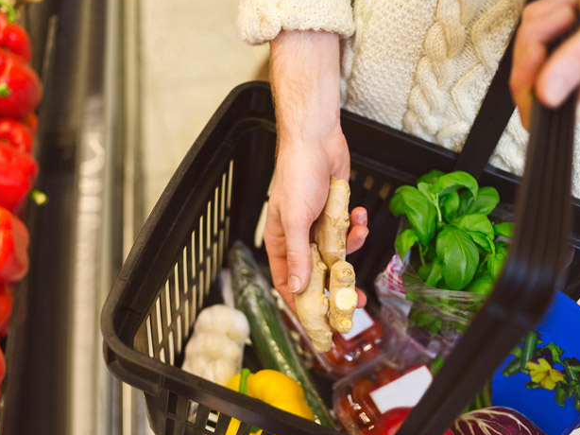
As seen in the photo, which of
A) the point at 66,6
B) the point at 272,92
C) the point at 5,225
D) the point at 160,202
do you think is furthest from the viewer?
the point at 66,6

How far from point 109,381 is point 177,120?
55cm

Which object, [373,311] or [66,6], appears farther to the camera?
[66,6]

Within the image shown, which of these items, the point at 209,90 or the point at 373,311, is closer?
the point at 373,311

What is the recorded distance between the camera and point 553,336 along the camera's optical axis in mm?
633

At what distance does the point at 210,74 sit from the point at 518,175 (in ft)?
2.30

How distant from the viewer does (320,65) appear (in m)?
0.67

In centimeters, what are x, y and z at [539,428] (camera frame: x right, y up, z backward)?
(35, -29, -70)

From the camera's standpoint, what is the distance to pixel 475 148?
0.68m

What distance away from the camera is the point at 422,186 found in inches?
26.2

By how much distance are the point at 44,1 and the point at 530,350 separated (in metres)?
1.14

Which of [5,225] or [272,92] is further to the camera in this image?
[5,225]

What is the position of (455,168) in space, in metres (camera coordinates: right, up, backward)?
(0.23, 0.07, -0.71)

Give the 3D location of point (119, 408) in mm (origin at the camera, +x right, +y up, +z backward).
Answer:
(-248, -278, -739)

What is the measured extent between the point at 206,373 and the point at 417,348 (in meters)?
0.34

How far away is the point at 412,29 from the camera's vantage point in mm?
685

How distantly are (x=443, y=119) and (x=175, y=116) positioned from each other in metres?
0.57

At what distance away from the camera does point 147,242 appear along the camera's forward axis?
1.80 feet

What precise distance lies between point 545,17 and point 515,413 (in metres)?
0.55

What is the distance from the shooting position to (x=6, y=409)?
0.69m

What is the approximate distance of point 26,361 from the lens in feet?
2.46

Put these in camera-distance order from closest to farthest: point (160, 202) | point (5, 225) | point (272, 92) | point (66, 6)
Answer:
point (160, 202), point (272, 92), point (5, 225), point (66, 6)

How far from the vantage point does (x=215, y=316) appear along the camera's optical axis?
819mm
